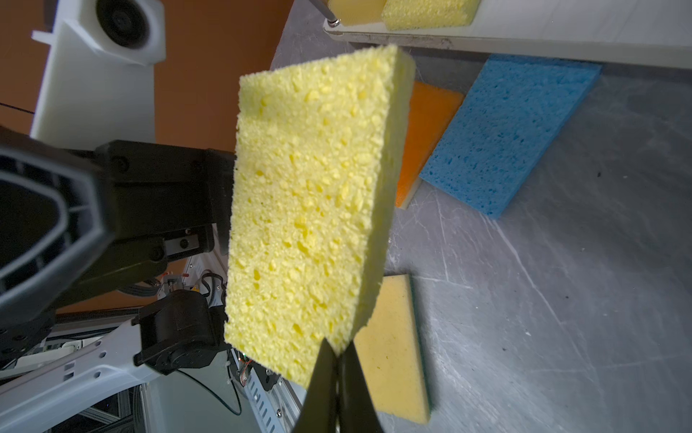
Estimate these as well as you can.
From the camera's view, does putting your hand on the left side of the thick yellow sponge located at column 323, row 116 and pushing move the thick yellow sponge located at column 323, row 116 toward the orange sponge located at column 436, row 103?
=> Yes
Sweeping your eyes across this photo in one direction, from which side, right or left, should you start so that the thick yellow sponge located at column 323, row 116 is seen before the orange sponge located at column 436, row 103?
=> Left
